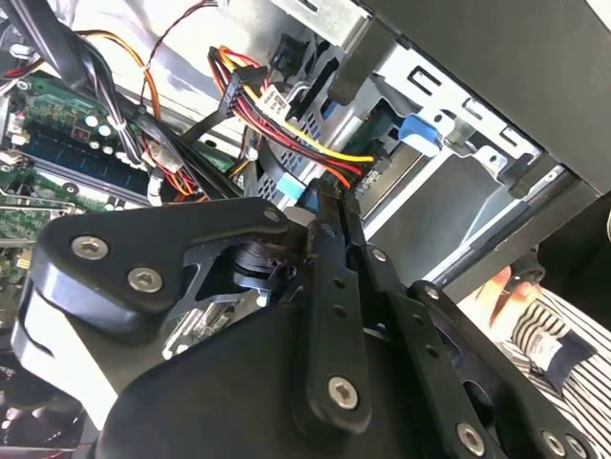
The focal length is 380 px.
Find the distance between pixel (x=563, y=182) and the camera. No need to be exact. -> Roughly 16 centimeters.
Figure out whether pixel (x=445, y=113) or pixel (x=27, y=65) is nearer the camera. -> Pixel (x=445, y=113).
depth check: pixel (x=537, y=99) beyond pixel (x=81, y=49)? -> No.
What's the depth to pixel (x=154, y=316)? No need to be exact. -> Roughly 7 centimeters.
